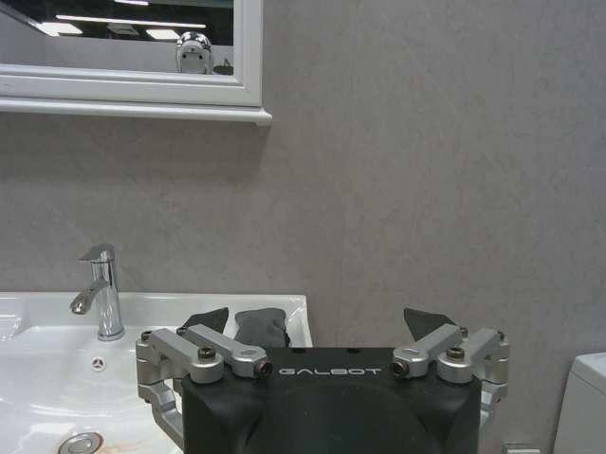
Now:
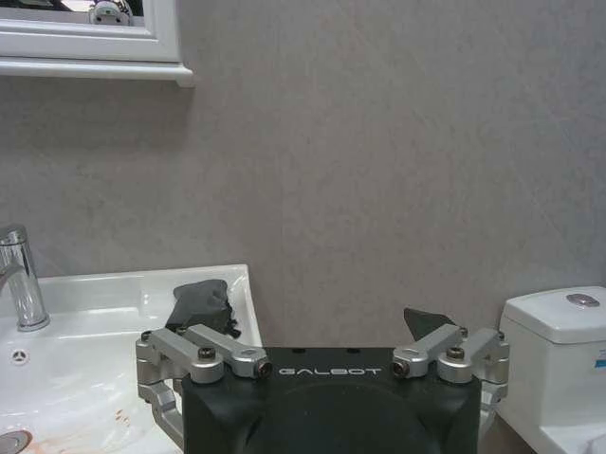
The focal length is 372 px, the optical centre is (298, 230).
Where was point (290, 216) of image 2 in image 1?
[351, 251]
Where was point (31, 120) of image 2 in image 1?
[127, 153]
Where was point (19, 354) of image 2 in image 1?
[98, 361]
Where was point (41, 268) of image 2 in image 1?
[121, 284]
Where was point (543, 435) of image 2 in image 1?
out of view
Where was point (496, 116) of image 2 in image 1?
[572, 161]
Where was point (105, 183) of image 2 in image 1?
[183, 210]
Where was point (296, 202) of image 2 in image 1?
[357, 238]
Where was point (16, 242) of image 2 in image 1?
[105, 260]
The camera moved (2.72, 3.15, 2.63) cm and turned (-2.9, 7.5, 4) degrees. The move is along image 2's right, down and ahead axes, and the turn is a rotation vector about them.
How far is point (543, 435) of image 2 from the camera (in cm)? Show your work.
Same point in image 1: out of view, so can't triangulate
Estimated depth ≈ 85.5 cm
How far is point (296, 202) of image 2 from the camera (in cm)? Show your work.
Same point in image 1: (357, 238)
Lens distortion: small
With the camera's turn undone = (357, 238) rotated by (2.9, -7.5, -4) degrees = (308, 217)
Shift in y = 217 - 202 = 15 px
Pixels from centre = 217 - 230 = -13 px
Depth = (focal length × move down - pixels from centre × move ahead) / shift = (372 × 3.15 - (-13) × 2.63) / 15 = (1171.8 - (-34.19)) / 15 = 1205.99 / 15 = 80.4 cm
